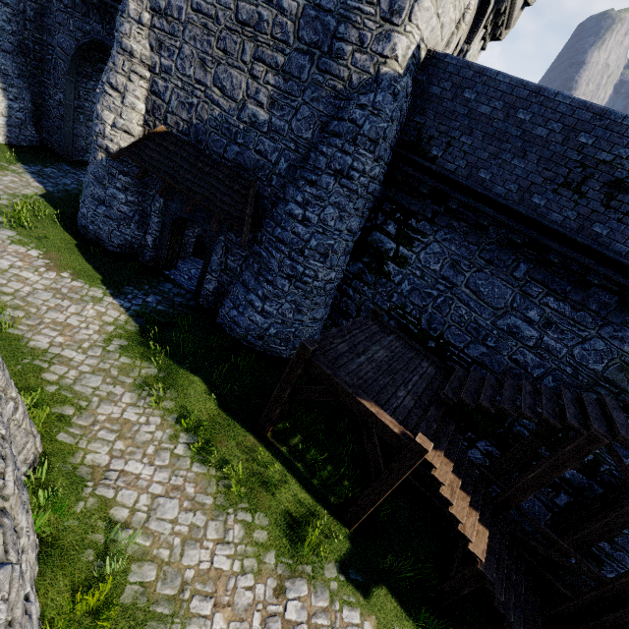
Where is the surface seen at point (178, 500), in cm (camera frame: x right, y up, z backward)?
(-282, -386, -652)

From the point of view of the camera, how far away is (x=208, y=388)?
8938mm

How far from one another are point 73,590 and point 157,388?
4214 mm

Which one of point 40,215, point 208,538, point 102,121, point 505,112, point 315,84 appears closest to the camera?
point 208,538

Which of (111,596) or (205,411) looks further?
(205,411)

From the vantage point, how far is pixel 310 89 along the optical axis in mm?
8812

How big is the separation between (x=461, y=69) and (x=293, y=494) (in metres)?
11.7

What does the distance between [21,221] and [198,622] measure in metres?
14.5

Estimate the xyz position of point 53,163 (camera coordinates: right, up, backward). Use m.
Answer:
(-14.45, 8.36, -17.42)

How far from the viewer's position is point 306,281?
9.97m

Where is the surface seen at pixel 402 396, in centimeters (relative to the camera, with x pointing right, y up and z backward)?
(201, -188, -719)

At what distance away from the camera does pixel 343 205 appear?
30.0 feet

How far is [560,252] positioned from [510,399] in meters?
4.07

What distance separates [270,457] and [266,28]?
11638 millimetres

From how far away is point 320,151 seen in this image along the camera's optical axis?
898 centimetres

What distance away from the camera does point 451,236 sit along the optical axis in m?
9.77

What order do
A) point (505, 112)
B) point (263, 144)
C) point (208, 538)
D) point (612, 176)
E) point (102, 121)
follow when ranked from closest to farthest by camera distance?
1. point (208, 538)
2. point (612, 176)
3. point (505, 112)
4. point (263, 144)
5. point (102, 121)

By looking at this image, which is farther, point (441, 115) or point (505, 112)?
point (441, 115)

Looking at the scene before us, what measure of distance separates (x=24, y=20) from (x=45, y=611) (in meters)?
24.6

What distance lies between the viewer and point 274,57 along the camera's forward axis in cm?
895

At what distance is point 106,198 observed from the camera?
12500 mm

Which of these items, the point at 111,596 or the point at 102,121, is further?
the point at 102,121

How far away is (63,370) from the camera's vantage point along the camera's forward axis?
7.95 metres
